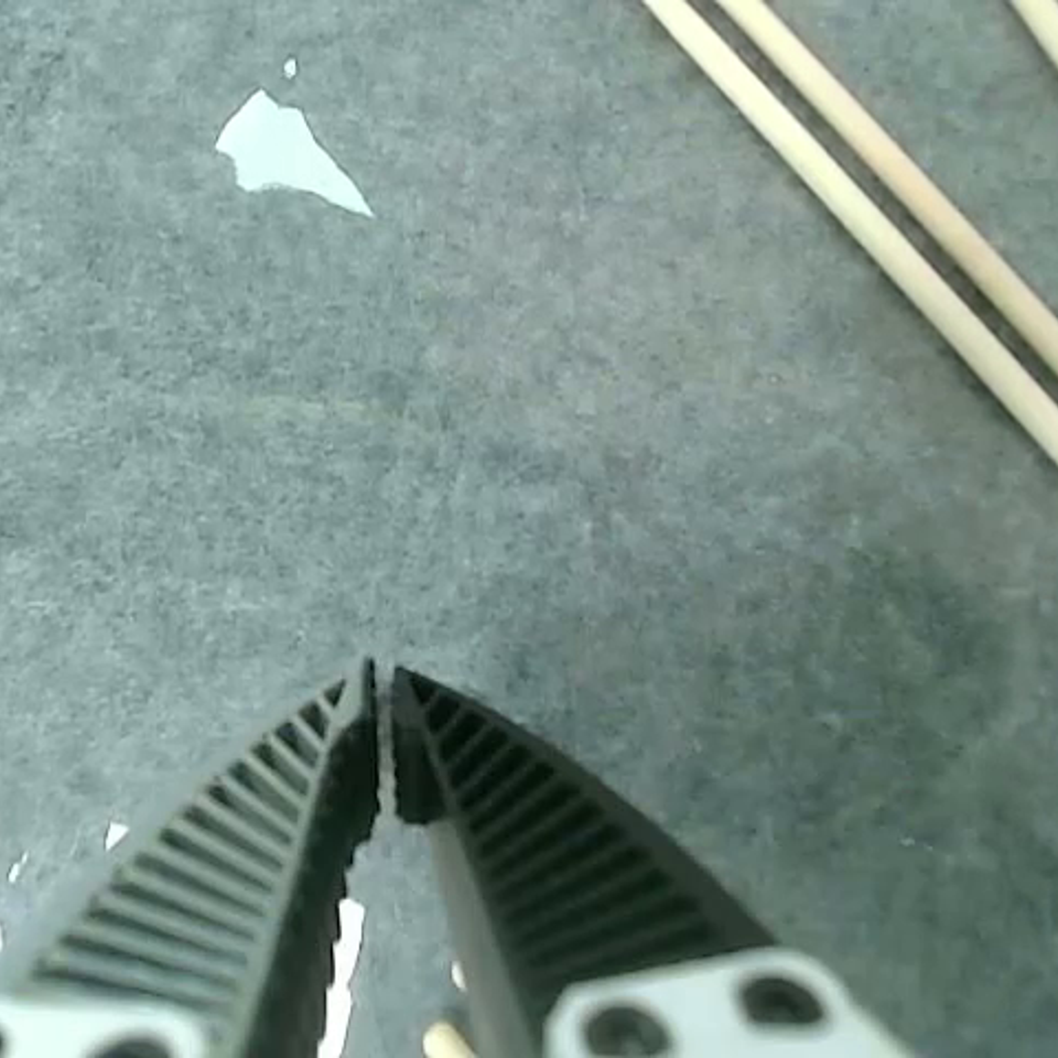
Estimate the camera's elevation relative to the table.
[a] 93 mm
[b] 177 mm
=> b
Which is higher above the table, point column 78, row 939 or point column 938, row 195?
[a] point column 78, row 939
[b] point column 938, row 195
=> a
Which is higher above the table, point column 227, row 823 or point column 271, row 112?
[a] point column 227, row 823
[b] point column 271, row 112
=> a
